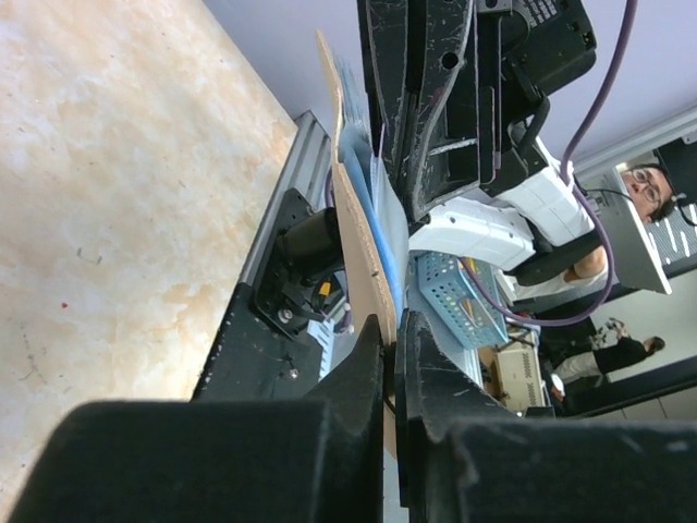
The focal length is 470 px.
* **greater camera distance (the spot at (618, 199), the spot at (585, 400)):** The spot at (585, 400)
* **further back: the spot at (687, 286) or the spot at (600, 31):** The spot at (687, 286)
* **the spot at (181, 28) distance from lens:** 51.9 centimetres
